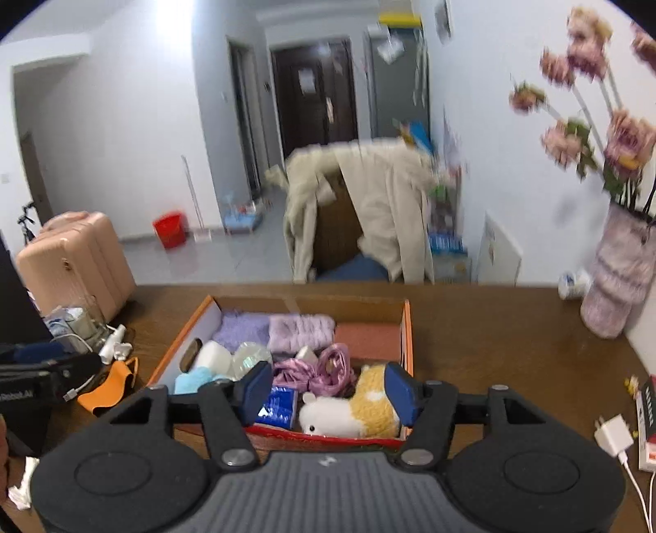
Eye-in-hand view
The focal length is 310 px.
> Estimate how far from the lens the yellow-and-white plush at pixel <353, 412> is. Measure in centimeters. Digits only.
31.4
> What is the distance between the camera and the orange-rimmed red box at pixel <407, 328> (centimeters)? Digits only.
38.9
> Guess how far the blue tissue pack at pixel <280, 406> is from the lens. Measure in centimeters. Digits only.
34.2
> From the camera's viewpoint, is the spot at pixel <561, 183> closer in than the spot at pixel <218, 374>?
no
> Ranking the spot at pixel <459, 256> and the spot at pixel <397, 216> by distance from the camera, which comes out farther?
spot at pixel <459, 256>
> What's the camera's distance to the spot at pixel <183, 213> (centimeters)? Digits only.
268.5
